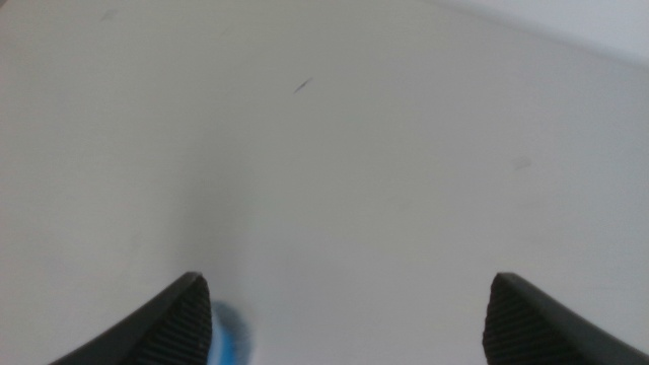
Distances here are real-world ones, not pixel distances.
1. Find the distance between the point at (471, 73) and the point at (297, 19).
0.195 metres.
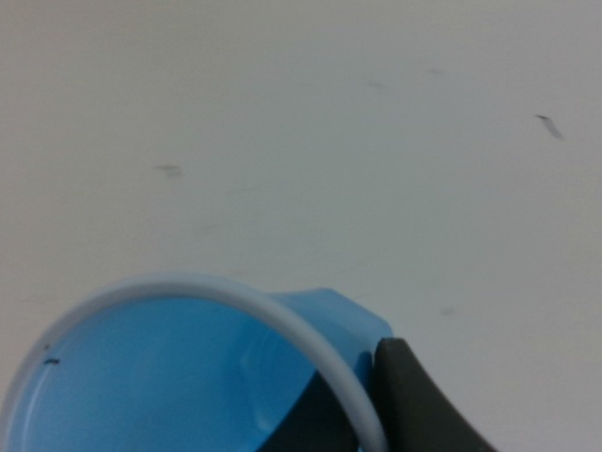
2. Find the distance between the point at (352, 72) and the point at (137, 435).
0.250 metres.
